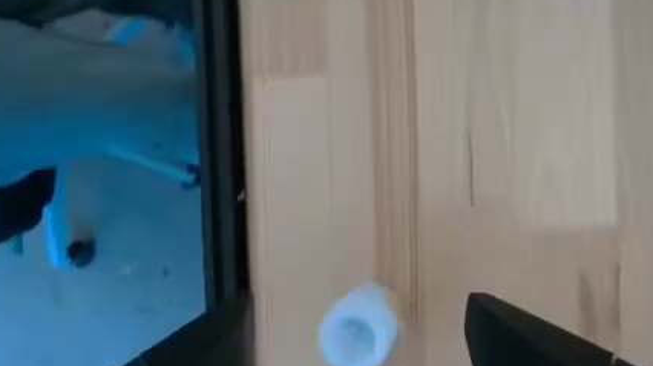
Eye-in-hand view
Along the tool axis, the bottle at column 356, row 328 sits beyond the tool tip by 8.6cm.
